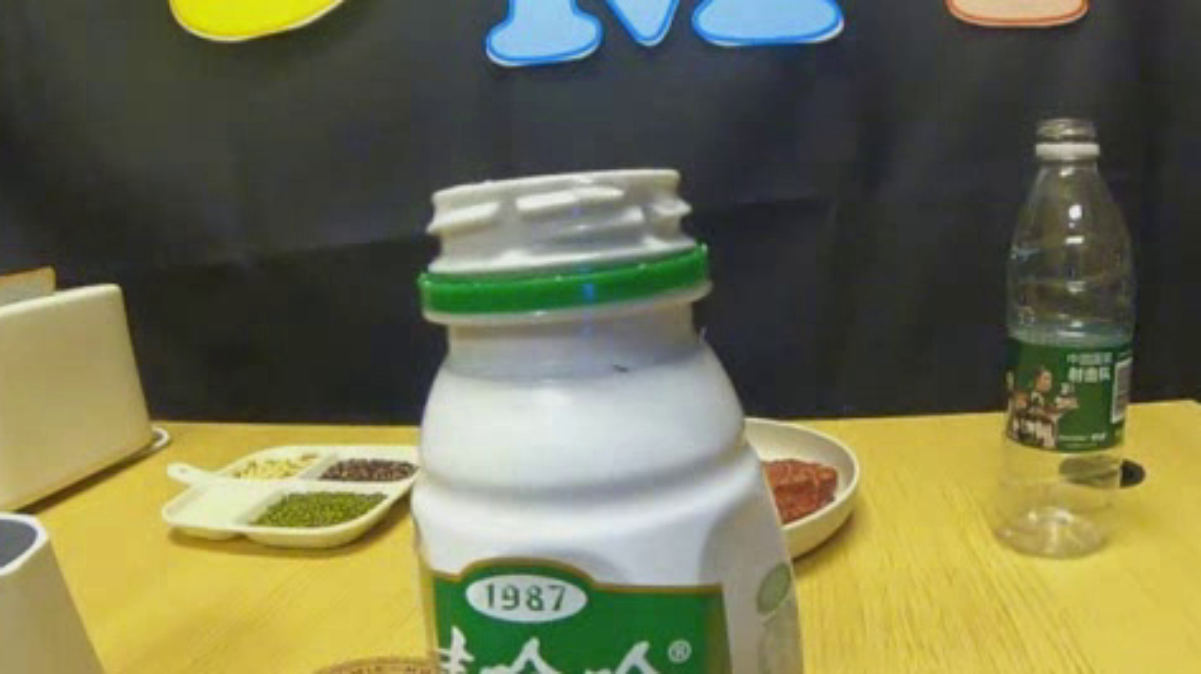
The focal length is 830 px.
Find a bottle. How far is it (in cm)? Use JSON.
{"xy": [596, 525], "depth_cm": 9.6}
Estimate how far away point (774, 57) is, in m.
0.757
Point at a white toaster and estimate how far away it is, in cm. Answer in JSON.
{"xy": [11, 378], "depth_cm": 51.5}
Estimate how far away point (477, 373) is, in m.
0.102
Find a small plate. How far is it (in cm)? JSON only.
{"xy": [786, 442], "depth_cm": 50.3}
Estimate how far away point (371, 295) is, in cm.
85.5
